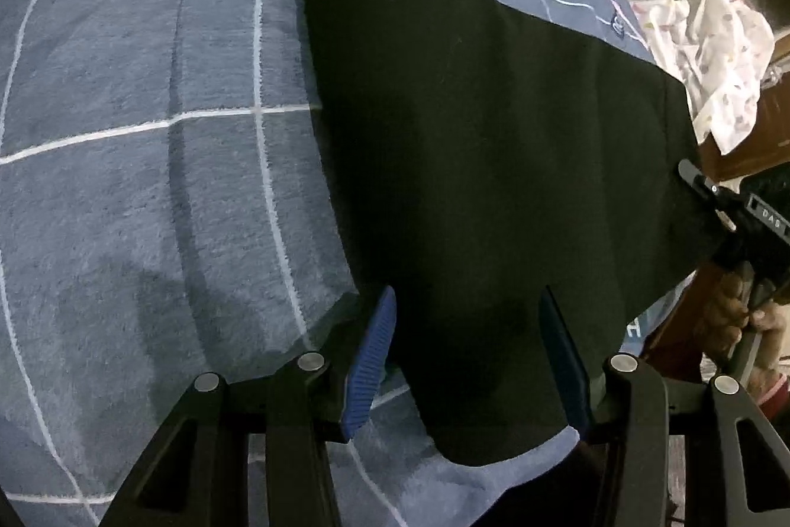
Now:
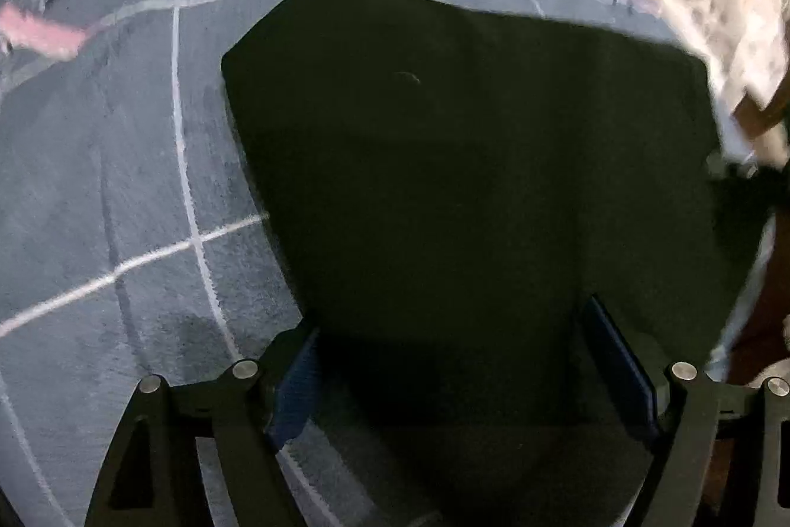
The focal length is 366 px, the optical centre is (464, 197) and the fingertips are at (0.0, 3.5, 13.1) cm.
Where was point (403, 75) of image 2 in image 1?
[450, 41]
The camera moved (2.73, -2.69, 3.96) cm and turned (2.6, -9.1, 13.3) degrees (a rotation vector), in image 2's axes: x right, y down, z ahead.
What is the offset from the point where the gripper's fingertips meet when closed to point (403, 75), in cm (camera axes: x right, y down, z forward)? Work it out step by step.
Same point in image 1: (450, 41)
Lens distortion: small
Corrected for the turn = (450, 41) rotated by (-2.6, 9.1, -13.3) degrees = (474, 61)
Shift in x = 474 - 403 = 71 px
Pixels from centre = 474 - 464 = 10 px
Depth = (focal length * move right - pixels from centre * move ahead) / shift = (366 * 2.73 - 10 * 3.96) / 71 = (999.18 - 39.6) / 71 = 959.58 / 71 = 13.5 cm
Right of the camera ~ -2.4 cm
Down from the camera ~ -4.7 cm
Offset = (right, down, depth) - fingertips = (-2.4, -4.7, 13.5) - (0.0, 3.5, 13.1) = (-2.4, -8.2, 0.4) cm
If I closed now, would that point be between the fingertips? no
